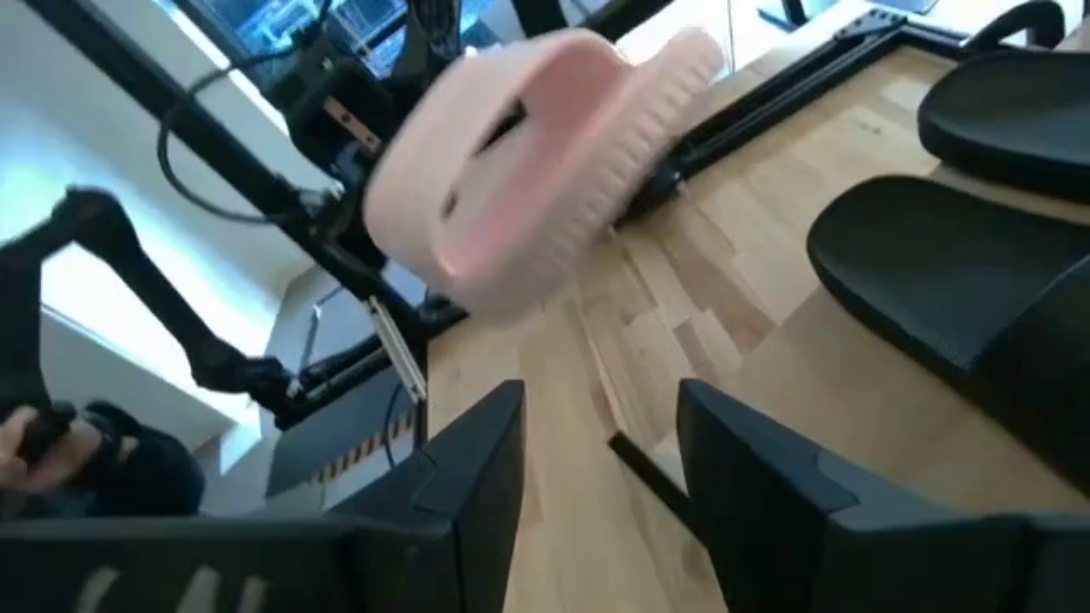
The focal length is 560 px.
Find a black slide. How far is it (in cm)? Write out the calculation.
Pixel: (956, 271)
Opposite edges: (939, 374), (1056, 220)
Span in pixels = √((1056 − 939)² + (374 − 220)²) = 193 px
Actual span ≈ 8.6 cm
Depth = focal length × actual span ÷ span in pixels = 560 × 8.6 ÷ 193 = 25.0 cm
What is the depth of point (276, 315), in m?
3.935
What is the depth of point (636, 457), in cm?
28.8
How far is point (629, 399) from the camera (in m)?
0.548
